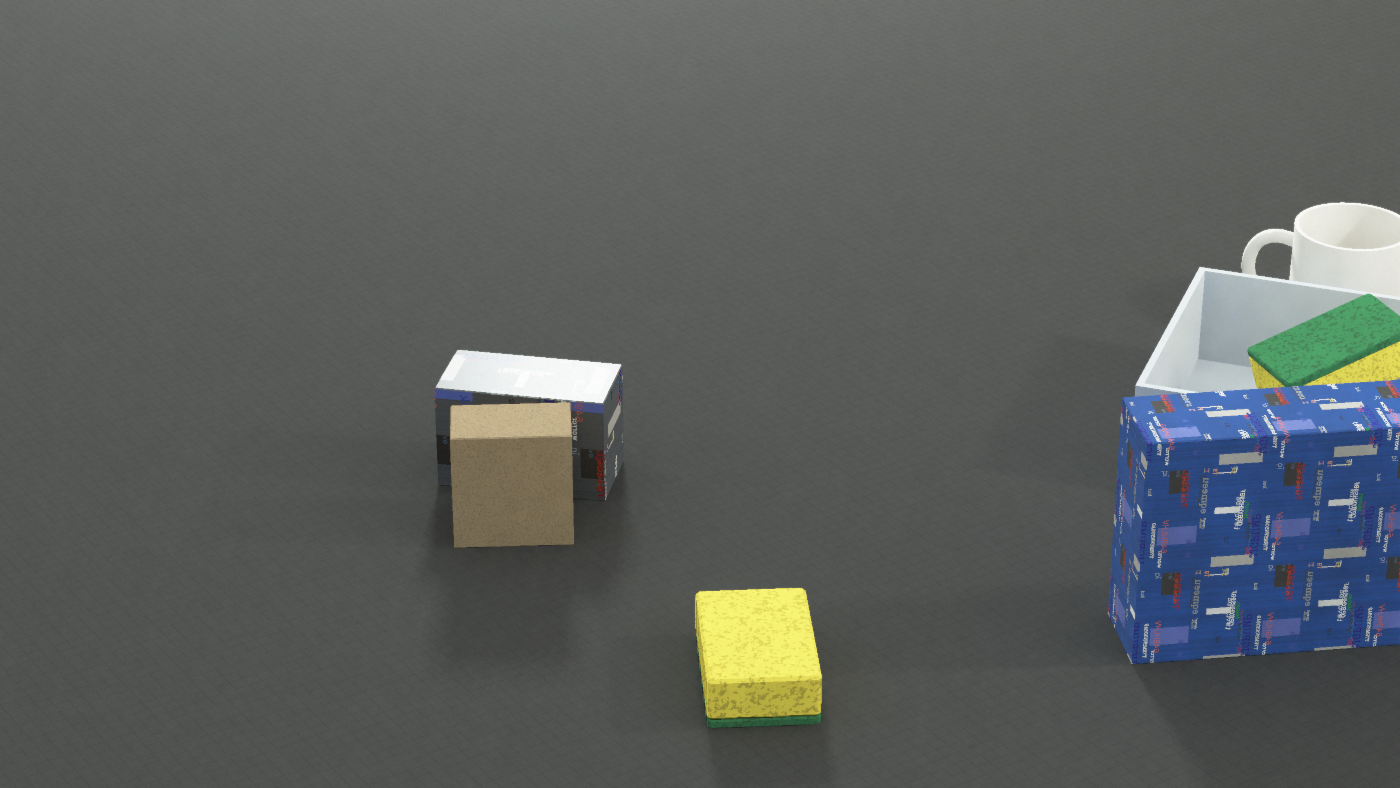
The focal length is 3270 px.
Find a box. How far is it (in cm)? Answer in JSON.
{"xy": [512, 475], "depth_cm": 215.2}
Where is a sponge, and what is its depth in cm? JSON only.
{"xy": [1332, 348], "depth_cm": 223.6}
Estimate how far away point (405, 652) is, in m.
2.060
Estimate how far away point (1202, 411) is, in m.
2.010
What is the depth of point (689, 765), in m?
1.948
